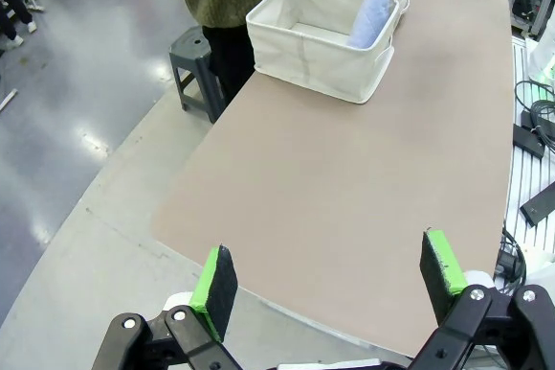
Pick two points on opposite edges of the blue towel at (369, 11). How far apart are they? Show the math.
True size ≈ 6.2 cm
Endpoints: (360, 7), (387, 21)
Size in the image = √((387 - 360)² + (21 - 7)²) = 30 px
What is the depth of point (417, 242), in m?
0.533
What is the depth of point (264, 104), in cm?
73.0
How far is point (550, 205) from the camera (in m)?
0.663
